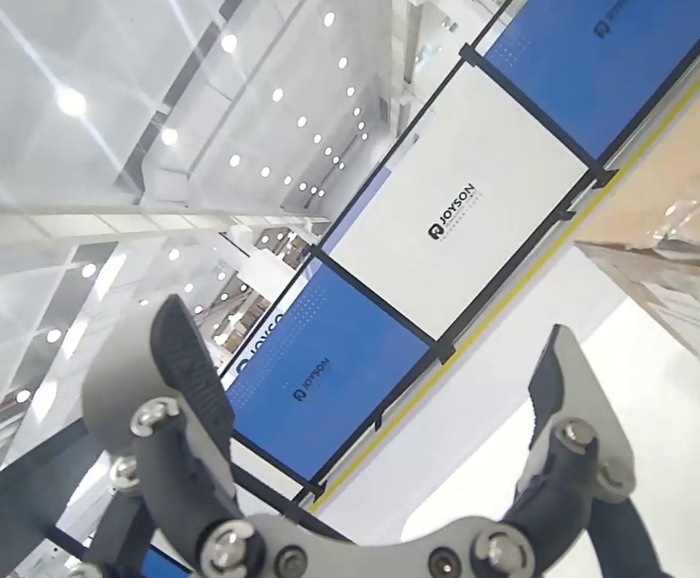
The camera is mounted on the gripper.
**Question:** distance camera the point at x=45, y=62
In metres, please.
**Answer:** It's roughly 6.668m from the lens.

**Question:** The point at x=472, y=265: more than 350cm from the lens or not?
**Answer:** no

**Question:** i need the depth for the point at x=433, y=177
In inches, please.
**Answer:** The camera is 87.1in from the point at x=433, y=177.

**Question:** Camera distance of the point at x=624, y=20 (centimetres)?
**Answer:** 193.4cm, roughly.

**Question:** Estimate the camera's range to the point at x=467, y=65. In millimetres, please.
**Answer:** I'd estimate 2071mm.

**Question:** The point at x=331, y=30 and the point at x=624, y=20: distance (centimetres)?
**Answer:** Straight line: 1206.6cm.

